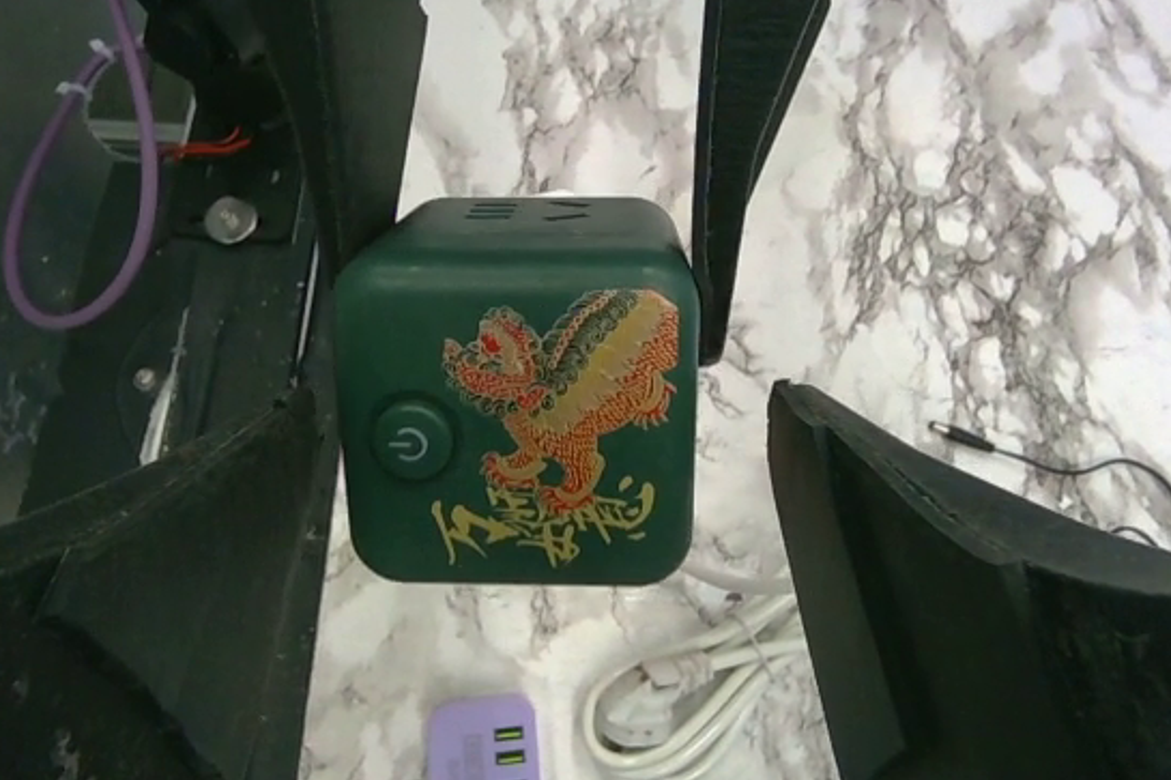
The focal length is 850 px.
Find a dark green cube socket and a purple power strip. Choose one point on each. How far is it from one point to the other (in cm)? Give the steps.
Dark green cube socket: at (518, 334), depth ~ 12.5 cm
Purple power strip: at (484, 761), depth ~ 37.0 cm
Offset across the image ~ 20.3 cm
Depth offset = 37.0 - 12.5 = 24.5 cm
Total distance = sqrt(offset across the image**2 + depth offset**2) = sqrt(20.3**2 + 24.5**2) = 31.8 cm
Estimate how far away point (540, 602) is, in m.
0.43
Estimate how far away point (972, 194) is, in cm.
54.1
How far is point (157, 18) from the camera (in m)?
0.41
